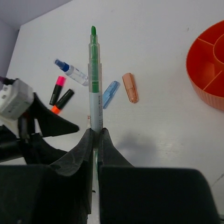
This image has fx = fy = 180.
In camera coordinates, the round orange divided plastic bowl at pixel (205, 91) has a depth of 0.309m.
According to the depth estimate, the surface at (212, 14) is 0.431m from the camera.
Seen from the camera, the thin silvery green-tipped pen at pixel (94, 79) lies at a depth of 0.129m.
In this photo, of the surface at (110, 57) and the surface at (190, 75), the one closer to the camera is the surface at (190, 75).
